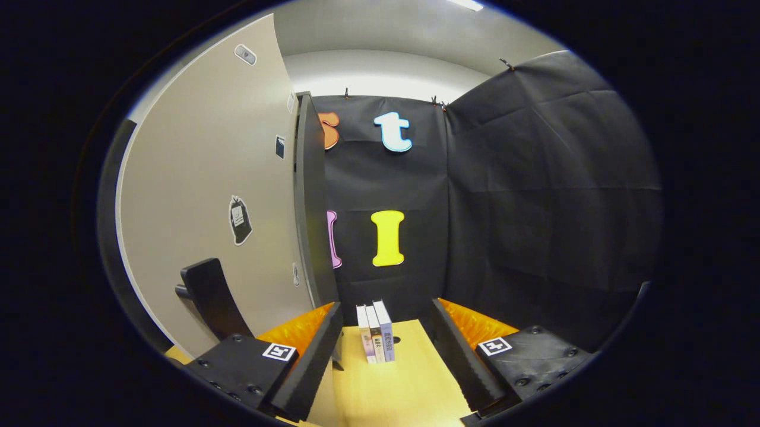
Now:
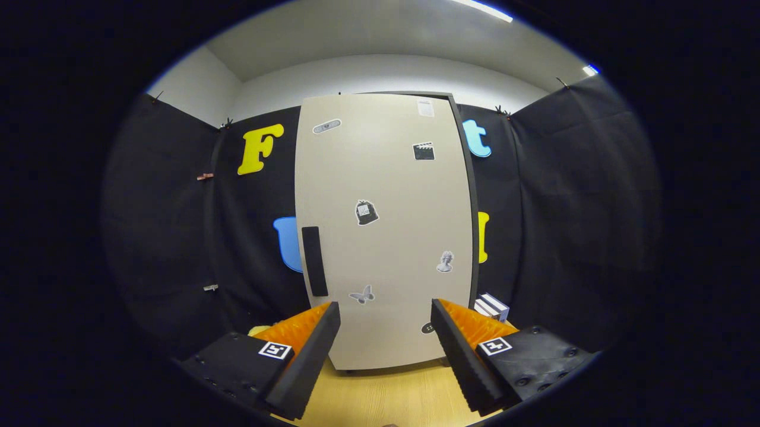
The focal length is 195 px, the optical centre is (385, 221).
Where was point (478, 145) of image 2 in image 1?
[395, 138]
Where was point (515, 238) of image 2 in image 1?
[439, 239]
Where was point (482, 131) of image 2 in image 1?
[404, 124]
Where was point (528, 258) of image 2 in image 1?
[456, 261]
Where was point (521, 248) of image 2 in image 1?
[447, 250]
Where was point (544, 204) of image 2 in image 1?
[473, 202]
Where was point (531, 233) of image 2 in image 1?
[459, 234]
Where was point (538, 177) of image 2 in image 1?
[468, 172]
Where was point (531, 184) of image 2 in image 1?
[460, 180]
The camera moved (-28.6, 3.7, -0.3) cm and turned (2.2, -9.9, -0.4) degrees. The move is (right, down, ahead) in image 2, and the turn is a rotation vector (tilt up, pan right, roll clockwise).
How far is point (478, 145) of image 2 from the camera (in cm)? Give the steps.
In image 1: (395, 138)
Lens distortion: too large to triangulate
Depth ≈ 89.2 cm
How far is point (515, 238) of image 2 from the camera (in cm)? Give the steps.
In image 1: (439, 239)
Lens distortion: too large to triangulate
Depth ≈ 92.0 cm
